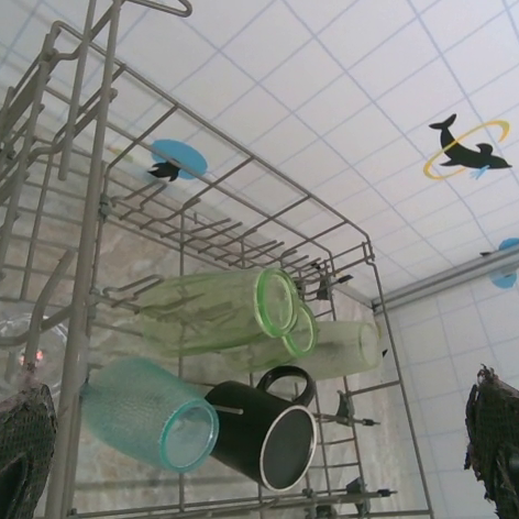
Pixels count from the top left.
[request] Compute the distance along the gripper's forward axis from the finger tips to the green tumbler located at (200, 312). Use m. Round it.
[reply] 0.26 meters.
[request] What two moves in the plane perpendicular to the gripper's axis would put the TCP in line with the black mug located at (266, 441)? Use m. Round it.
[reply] 0.01 meters to the right; 0.25 meters down.
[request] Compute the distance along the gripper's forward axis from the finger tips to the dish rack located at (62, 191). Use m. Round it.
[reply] 0.37 meters.
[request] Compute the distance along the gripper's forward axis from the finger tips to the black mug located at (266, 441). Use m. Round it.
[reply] 0.19 meters.
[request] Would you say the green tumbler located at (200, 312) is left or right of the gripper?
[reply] Left.
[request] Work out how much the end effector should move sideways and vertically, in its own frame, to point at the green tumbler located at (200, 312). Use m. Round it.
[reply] 0.05 meters to the left; 0.15 meters down.
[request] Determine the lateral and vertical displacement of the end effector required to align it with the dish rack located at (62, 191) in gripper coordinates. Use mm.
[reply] 213 millimeters to the left; 77 millimeters down.
